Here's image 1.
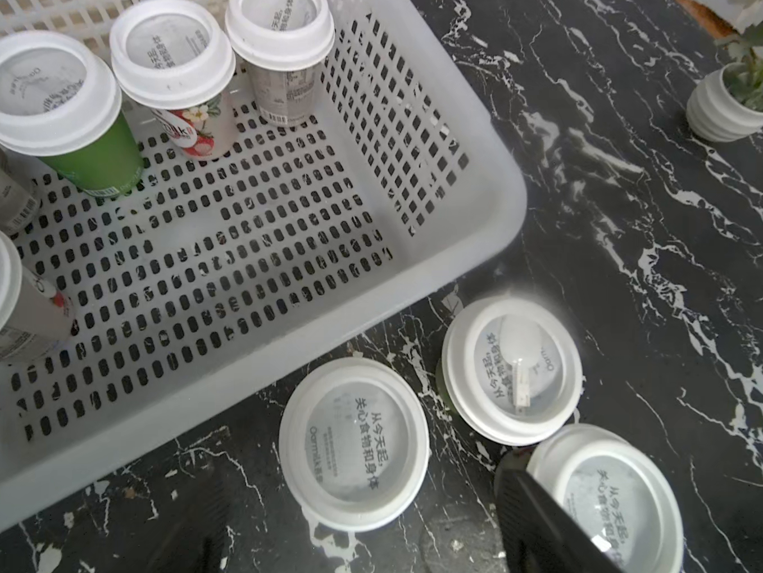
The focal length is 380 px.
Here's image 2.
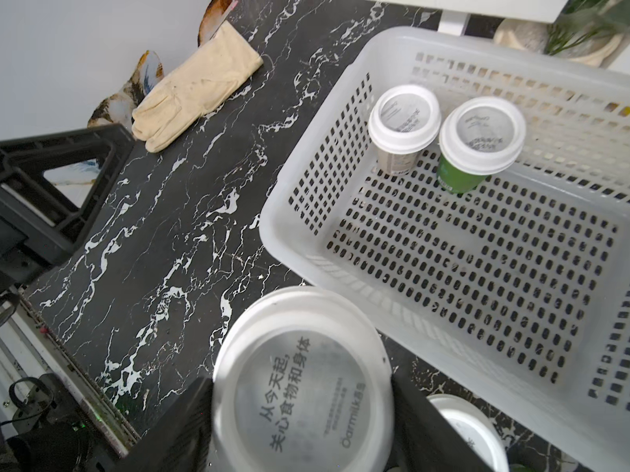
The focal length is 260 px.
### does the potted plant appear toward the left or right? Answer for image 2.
right

